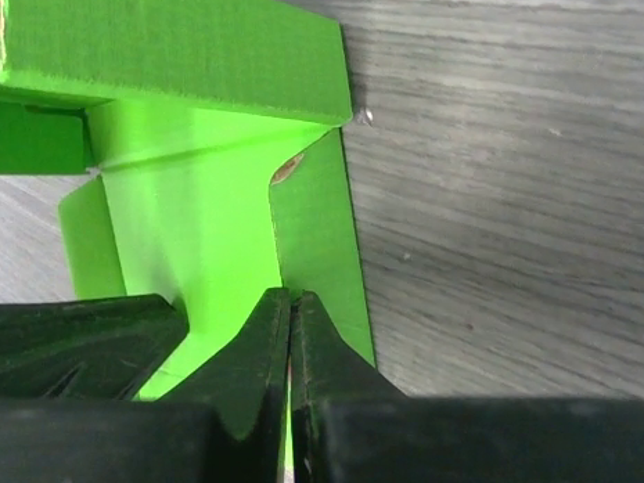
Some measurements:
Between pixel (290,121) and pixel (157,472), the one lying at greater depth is pixel (290,121).
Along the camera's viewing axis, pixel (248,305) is 185 mm out.
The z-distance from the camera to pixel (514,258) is 130 mm.
